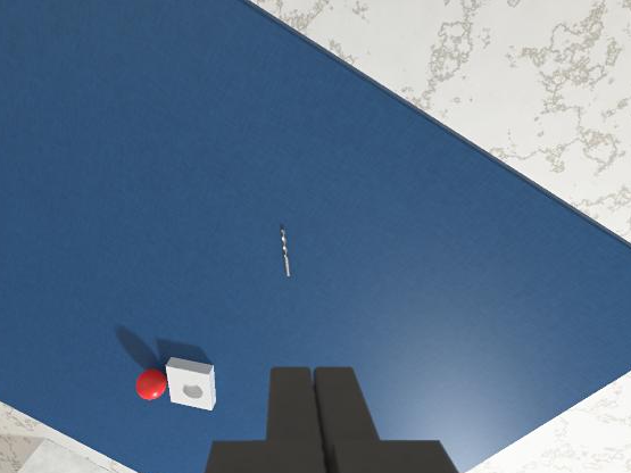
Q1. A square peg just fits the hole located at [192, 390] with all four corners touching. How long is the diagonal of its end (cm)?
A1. around 3.1 centimetres

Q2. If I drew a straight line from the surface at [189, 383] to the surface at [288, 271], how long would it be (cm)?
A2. around 24.3 centimetres

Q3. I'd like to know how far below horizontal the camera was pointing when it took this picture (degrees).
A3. around 62°

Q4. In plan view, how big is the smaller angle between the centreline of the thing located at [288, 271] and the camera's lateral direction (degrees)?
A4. around 86°

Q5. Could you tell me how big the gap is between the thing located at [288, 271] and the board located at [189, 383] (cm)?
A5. around 18.9 centimetres

